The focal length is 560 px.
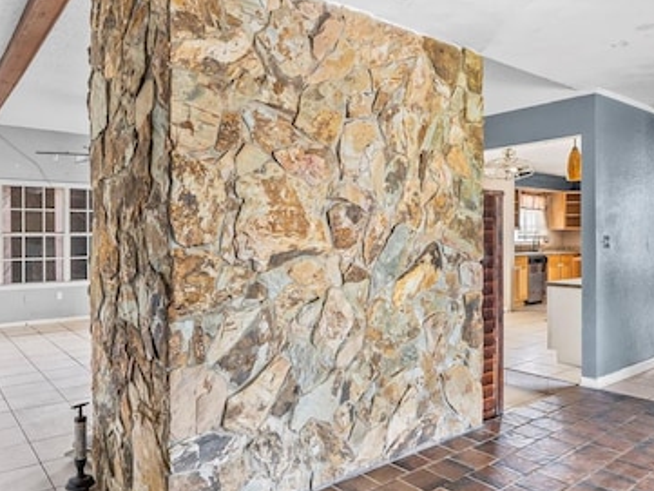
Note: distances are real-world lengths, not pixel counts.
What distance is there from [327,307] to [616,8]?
7.25 ft

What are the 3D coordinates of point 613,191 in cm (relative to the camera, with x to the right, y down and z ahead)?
(243, -46, 473)

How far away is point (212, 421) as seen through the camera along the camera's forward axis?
231 centimetres

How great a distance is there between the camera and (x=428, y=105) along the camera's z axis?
3.22m

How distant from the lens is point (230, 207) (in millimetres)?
2332

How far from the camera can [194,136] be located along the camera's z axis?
2200 mm

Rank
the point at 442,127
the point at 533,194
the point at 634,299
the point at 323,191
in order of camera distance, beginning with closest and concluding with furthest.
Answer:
the point at 323,191 → the point at 442,127 → the point at 634,299 → the point at 533,194

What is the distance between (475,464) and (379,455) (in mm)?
529

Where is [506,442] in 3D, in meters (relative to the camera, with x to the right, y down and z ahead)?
(1.07, 1.17, 3.36)

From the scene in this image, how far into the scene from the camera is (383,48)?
2980mm

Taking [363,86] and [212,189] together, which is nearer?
[212,189]

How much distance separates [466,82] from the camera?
348cm

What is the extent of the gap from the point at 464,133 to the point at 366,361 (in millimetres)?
1552

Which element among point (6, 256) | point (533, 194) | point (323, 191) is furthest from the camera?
point (533, 194)

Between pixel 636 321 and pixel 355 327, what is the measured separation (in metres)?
3.42

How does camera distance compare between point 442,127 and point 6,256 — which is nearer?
point 442,127

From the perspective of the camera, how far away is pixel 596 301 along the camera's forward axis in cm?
457

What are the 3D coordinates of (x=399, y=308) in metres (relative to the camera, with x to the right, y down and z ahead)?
(0.40, 0.34, 3.06)

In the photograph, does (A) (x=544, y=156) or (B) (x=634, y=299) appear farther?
(A) (x=544, y=156)

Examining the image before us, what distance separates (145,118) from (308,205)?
806 mm

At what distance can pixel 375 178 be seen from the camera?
115 inches

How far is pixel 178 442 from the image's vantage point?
7.23ft

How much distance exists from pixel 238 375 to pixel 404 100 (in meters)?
1.72
